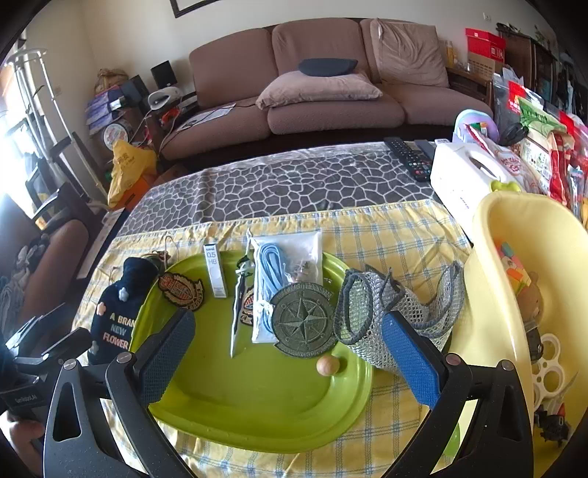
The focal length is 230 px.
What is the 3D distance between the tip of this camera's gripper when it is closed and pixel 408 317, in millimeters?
111

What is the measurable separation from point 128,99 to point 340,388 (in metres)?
2.020

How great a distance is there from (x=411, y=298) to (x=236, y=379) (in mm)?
206

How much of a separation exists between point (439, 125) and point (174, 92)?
1473 mm

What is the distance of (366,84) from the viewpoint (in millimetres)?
706

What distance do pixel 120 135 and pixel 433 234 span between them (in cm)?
184.0

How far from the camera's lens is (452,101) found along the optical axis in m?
0.765

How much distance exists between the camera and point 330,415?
6.34 inches

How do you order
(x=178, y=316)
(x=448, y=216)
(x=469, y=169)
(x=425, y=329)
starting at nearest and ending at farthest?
(x=178, y=316)
(x=425, y=329)
(x=469, y=169)
(x=448, y=216)

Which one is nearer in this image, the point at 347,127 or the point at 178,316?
the point at 178,316

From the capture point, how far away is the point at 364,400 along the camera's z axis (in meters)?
0.149

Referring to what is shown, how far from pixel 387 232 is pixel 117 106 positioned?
6.319ft

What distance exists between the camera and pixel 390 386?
0.602 ft

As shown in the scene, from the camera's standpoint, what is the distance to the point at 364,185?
406mm

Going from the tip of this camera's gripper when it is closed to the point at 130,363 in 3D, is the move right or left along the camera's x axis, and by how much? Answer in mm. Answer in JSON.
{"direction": "left", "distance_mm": 60}

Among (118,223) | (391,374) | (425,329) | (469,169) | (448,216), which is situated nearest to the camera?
(425,329)

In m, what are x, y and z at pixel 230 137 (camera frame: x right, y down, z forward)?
(-0.268, -0.500, 0.954)

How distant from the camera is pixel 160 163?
3.460 feet

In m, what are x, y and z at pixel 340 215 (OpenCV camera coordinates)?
(0.086, -0.047, 0.363)

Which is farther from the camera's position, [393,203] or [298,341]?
[393,203]

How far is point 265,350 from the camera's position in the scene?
0.241 m

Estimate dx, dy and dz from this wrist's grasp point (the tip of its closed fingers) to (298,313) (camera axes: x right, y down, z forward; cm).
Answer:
(1.0, 3.8, 10.7)

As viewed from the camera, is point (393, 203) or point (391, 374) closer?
point (391, 374)

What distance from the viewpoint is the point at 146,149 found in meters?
1.025

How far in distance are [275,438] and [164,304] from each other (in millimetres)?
222

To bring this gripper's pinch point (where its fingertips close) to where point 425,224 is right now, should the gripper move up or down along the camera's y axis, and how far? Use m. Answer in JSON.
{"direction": "up", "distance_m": 0.067}

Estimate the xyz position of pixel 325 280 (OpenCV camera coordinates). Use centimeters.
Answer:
(4.2, 4.2, 25.6)
